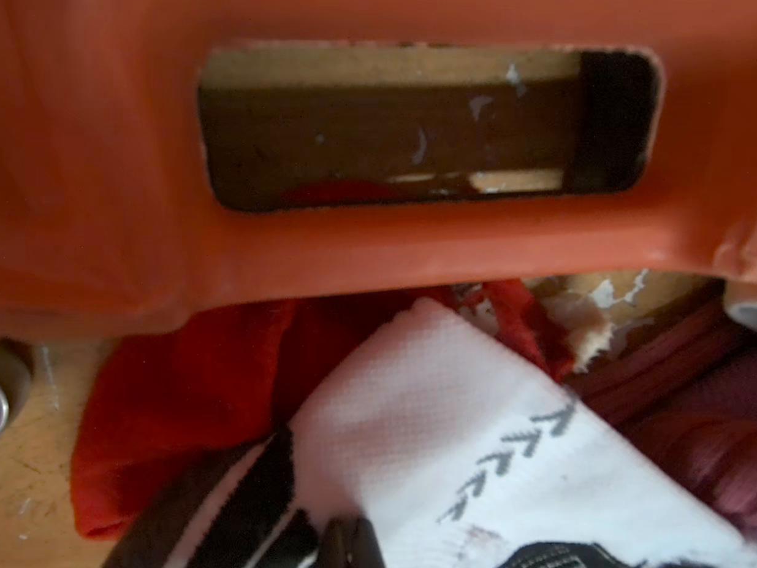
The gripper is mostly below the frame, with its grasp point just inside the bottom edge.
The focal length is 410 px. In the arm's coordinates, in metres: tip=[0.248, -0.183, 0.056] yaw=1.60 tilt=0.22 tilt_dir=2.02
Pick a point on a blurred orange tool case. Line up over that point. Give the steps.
Blurred orange tool case: at (68, 142)
Going straight down, the gripper lands at: (319, 426)
Gap right in the image ≈ -0.034 m
Gap up in the image ≈ 0.081 m
Image right, in the arm's axes = (cos(yaw), sin(yaw)) = (cos(1.60), sin(1.60)) = (-0.029, 1.000)
Image up, in the arm's axes = (-sin(yaw), cos(yaw)) = (-1.000, -0.029)
Move = gap right × image right + gap up × image up = -0.034 × (-0.029, 1.000) + 0.081 × (-1.000, -0.029) = (-0.080, -0.036) m
Target = tip + move = (0.248, -0.183) + (-0.080, -0.036) = (0.168, -0.219) m
Distance to move = √((-0.080)² + (-0.036)²) = 0.088 m
Lined up before the move (within 0.02 m)? 0.088 ≥ 0.02, so no
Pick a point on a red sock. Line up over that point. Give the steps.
Red sock: at (182, 411)
Going straight down, the gripper lands at: (319, 426)
Gap right in the image ≈ -0.034 m
Gap up in the image ≈ 0.028 m
Image right, in the arm's axes = (cos(yaw), sin(yaw)) = (cos(1.60), sin(1.60)) = (-0.029, 1.000)
Image up, in the arm's axes = (-sin(yaw), cos(yaw)) = (-1.000, -0.029)
Move = gap right × image right + gap up × image up = -0.034 × (-0.029, 1.000) + 0.028 × (-1.000, -0.029) = (-0.027, -0.035) m
Target = tip + move = (0.248, -0.183) + (-0.027, -0.035) = (0.221, -0.218) m
Distance to move = √((-0.027)² + (-0.035)²) = 0.044 m
Lined up before the move (within 0.02 m)? 0.044 ≥ 0.02, so no
